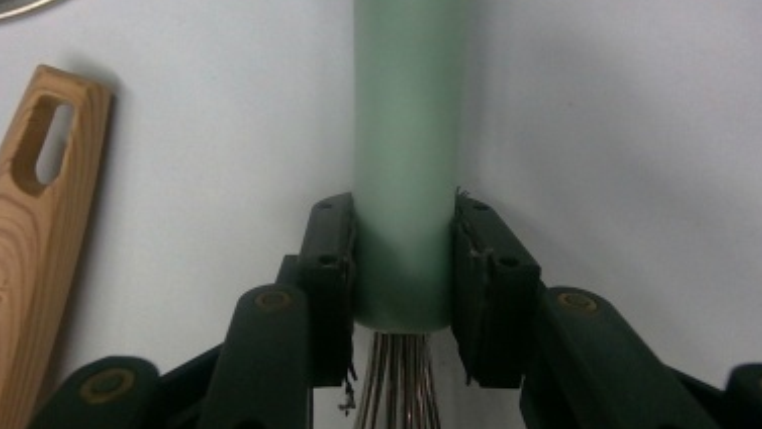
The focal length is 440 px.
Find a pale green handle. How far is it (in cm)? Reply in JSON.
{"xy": [411, 1], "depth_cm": 7.6}
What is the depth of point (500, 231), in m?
0.082
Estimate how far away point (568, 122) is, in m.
0.109
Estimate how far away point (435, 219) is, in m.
0.085
